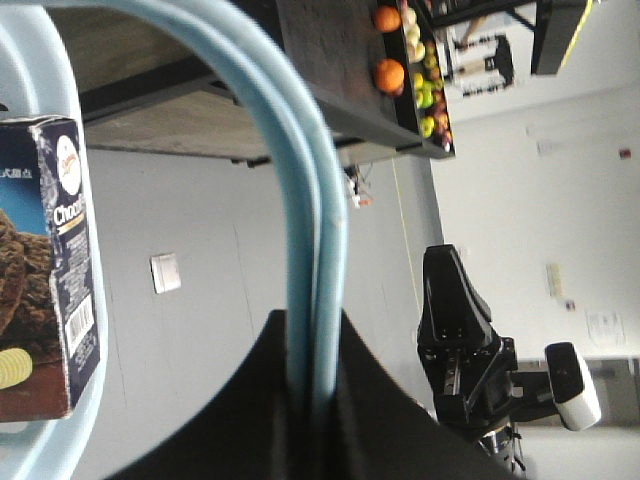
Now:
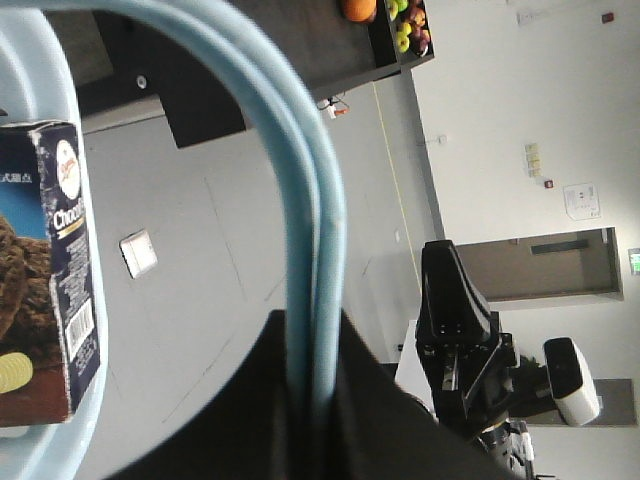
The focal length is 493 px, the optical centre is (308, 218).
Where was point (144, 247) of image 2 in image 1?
[171, 268]
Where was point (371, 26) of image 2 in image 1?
[398, 100]
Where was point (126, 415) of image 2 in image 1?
[128, 420]
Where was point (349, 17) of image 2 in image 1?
[379, 86]
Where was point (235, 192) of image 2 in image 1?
[259, 245]
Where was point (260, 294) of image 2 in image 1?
hidden
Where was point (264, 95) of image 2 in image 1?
moved
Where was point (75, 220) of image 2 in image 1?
moved
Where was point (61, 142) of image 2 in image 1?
moved
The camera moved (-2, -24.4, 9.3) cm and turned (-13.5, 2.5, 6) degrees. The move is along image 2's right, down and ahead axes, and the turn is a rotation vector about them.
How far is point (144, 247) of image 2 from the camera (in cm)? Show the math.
Same point in image 1: (171, 268)
Lens distortion: small
Corrected for the turn = (171, 268) rotated by (13.5, -2.5, -6) degrees = (147, 167)
Shift in y = 167 - 247 = -80 px
Pixels from centre = 167 - 218 = -51 px
Depth = (focal length · move down - pixels from centre · move ahead) / shift = (493 · (-24.4) - (-51) · 9.3) / (-80) = (-12029.2 - (-474.3)) / (-80) = -11554.9 / (-80) = 144.4 cm
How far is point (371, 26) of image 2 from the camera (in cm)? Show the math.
Same point in image 1: (398, 100)
Lens distortion: small
Corrected for the turn = (398, 100) rotated by (13.5, -2.5, -6) degrees = (363, -40)
Shift in y = -40 - 26 = -66 px
Pixels from centre = -40 - 218 = -258 px
Depth = (focal length · move down - pixels from centre · move ahead) / shift = (493 · (-24.4) - (-258) · 9.3) / (-66) = (-12029.2 - (-2399.4)) / (-66) = -9629.8 / (-66) = 145.9 cm
